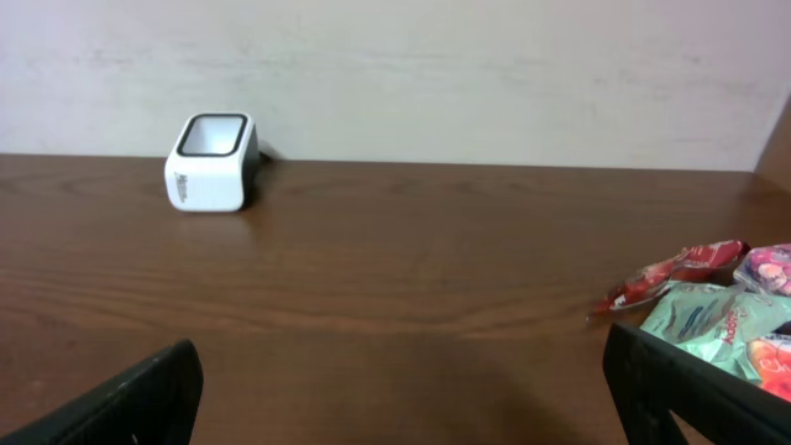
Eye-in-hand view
Q1. Please estimate the fingertips' distance from the green packet. Use centimetres. Digits only.
A1. 31.1

